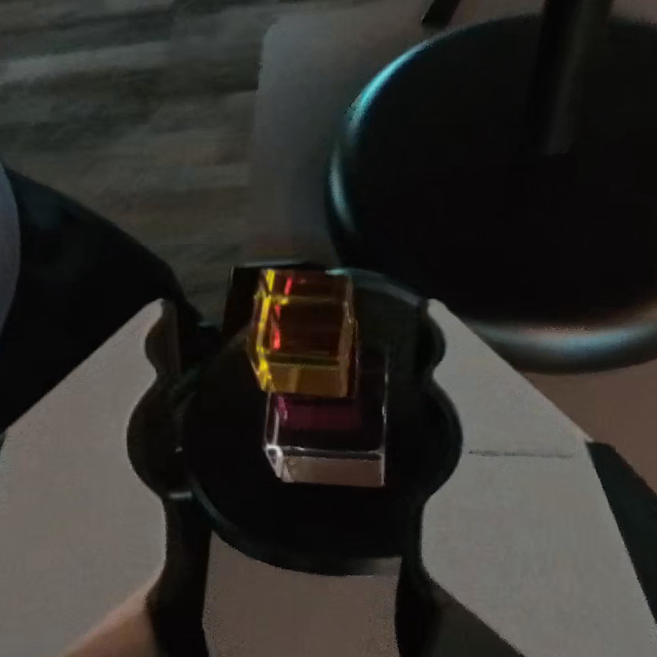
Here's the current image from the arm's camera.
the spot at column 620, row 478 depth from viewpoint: 87 mm.
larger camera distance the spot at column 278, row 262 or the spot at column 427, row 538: The spot at column 278, row 262.
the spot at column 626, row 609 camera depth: 69 mm.
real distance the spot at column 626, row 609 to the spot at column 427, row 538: 22 mm.
